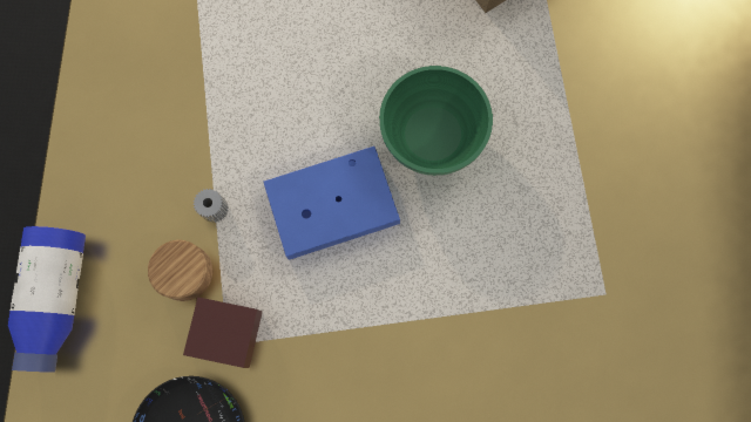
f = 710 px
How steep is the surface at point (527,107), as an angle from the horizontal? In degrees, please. 0°
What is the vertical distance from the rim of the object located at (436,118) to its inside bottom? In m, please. 0.037 meters
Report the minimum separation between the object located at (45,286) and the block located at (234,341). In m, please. 0.091 meters
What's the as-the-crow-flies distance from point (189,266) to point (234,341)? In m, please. 0.069 meters
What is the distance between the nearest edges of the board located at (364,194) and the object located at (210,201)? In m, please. 0.034 meters
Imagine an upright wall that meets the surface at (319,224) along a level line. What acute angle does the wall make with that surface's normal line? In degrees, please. 0°
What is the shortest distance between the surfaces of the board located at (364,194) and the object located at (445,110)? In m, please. 0.013 meters
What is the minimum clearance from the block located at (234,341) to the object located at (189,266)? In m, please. 0.005 meters
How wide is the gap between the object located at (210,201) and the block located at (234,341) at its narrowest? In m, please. 0.063 meters
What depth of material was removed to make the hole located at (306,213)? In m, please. 0.006 meters
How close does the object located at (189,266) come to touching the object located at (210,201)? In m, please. 0.022 meters
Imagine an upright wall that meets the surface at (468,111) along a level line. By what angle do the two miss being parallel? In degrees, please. 35°
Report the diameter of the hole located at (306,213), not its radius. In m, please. 0.008 meters
